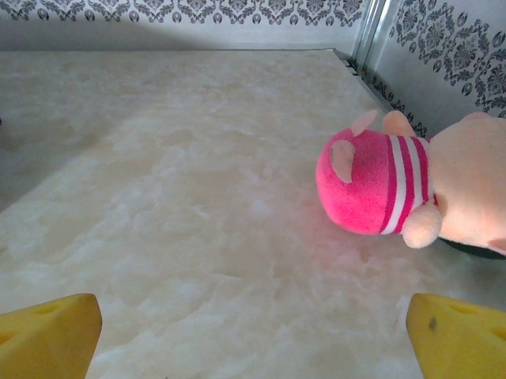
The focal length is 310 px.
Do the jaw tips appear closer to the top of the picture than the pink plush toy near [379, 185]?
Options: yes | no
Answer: no
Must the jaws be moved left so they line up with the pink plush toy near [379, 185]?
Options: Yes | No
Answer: No
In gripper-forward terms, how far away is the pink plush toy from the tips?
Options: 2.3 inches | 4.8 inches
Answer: 4.8 inches
